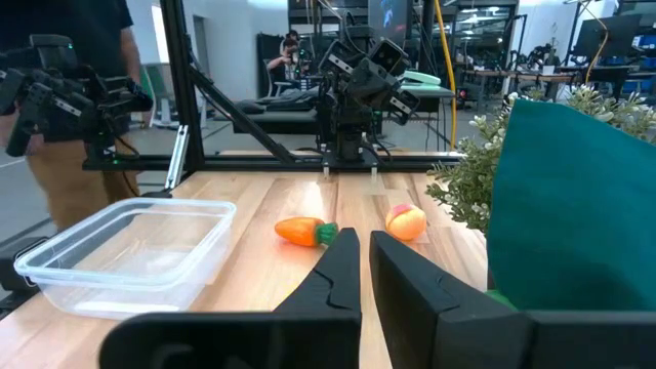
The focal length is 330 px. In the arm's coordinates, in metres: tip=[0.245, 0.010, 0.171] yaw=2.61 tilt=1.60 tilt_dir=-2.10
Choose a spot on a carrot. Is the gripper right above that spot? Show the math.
Carrot: pixel (303, 231)
Spot straight below the gripper: below the picture
Gap right in the picture: about -0.041 m
Gap up in the picture: about 0.305 m
Picture right, in the arm's axes = (cos(yaw), sin(yaw)) = (cos(2.61), sin(2.61)) = (-0.862, 0.507)
Picture up, in the arm's axes = (-sin(yaw), cos(yaw)) = (-0.507, -0.862)
Move = gap right * picture right + gap up * picture up = -0.041 * (-0.862, 0.507) + 0.305 * (-0.507, -0.862) = (-0.119, -0.284) m
Goal = tip + move = (0.245, 0.010) + (-0.119, -0.284) = (0.126, -0.274) m
Distance to move = sqrt((-0.119)^2 + (-0.284)^2) = 0.308 m
Lined up (within 0.02 m)? 0.308 >= 0.02, so no
